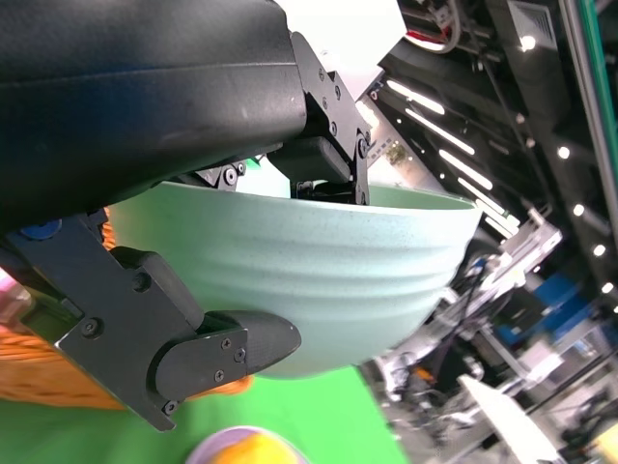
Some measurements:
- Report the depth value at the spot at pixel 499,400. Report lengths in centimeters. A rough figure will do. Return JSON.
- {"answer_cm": 157}
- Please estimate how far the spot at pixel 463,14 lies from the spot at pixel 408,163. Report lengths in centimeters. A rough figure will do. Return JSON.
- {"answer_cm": 253}
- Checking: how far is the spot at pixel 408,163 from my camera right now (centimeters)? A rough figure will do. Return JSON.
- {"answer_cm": 665}
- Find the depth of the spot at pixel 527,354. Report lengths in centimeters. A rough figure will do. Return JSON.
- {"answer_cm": 531}
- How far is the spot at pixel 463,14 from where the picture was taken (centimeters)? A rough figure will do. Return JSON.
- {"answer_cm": 461}
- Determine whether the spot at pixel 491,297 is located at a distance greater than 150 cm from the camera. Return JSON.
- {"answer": true}
